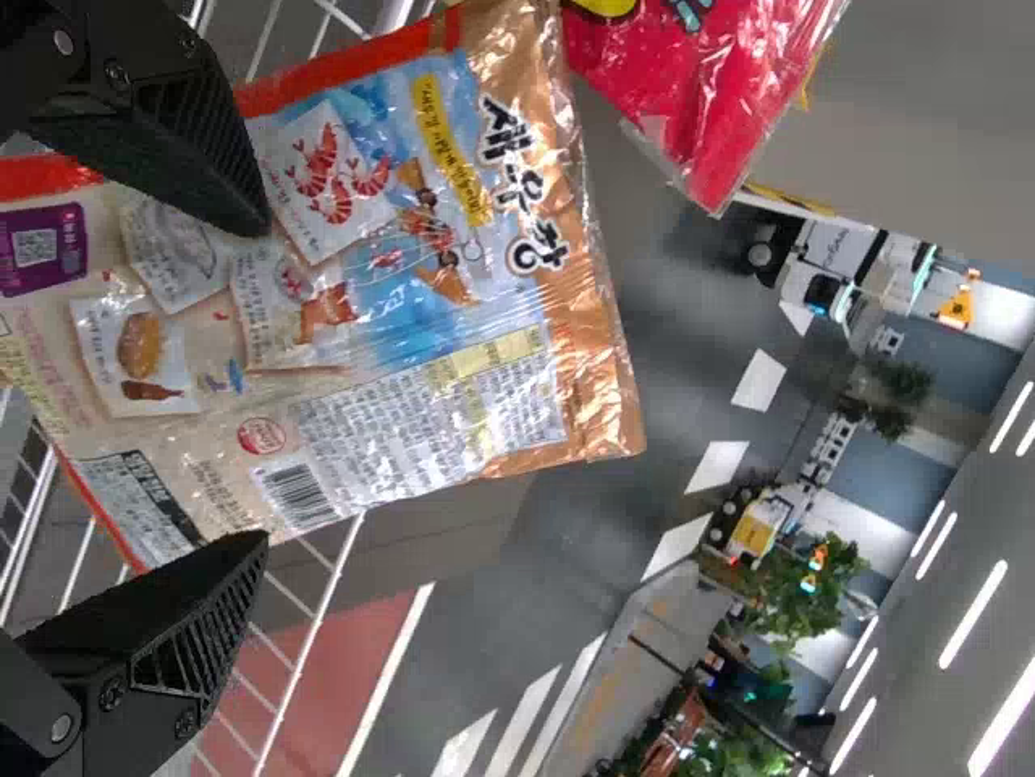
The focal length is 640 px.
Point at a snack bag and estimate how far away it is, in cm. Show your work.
Pixel: (414, 340)
Edge pixels: (252, 85), (356, 511)
Apparent span = sqrt((356 - 252)**2 + (511 - 85)**2) = 439 px
Physical span ~ 14.5 cm
Distance from the camera = focal length * physical span / apparent span = 640 * 14.5 / 439 = 21.1 cm
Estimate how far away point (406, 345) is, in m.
0.207
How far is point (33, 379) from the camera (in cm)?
20.1
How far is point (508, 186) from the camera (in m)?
0.192
